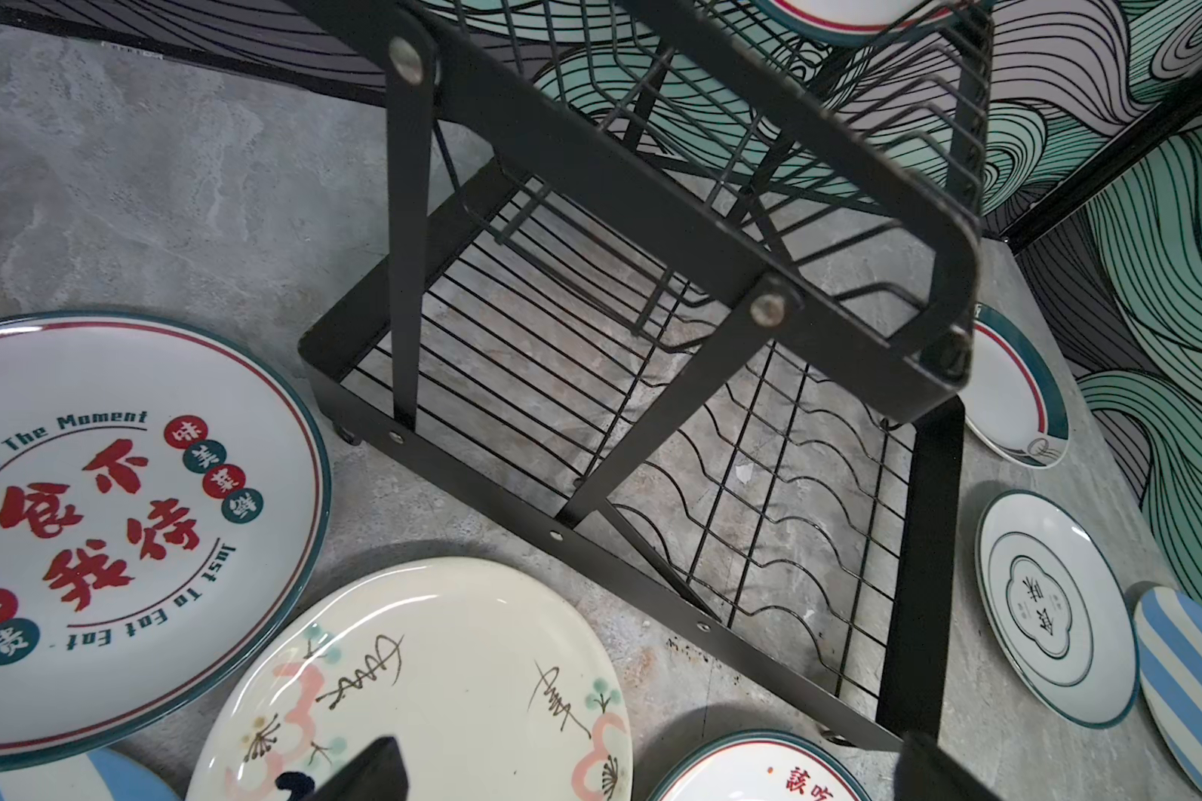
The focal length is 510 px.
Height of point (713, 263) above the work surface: 24.2 cm.
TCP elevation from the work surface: 22.4 cm.
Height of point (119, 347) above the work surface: 1.6 cm.
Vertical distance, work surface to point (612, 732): 1.6 cm.
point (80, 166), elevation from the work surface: 0.0 cm.
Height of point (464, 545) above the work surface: 0.0 cm.
